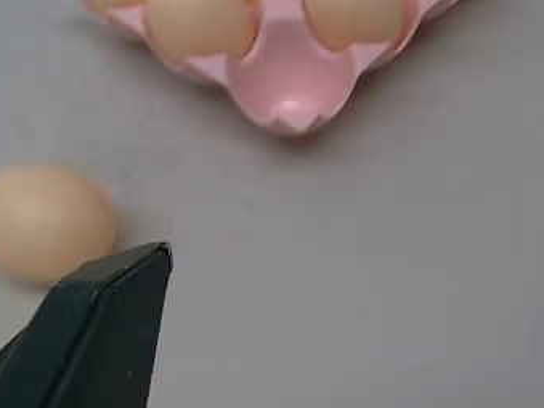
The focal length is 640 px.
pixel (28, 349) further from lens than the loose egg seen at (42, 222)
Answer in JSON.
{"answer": false}
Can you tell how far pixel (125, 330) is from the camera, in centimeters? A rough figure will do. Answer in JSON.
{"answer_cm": 8}
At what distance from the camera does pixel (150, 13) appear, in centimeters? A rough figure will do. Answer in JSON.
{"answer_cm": 25}
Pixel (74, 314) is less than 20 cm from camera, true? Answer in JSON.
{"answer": true}
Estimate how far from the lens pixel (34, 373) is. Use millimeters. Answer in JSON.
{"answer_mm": 64}
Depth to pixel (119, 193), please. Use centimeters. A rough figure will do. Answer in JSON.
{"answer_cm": 24}
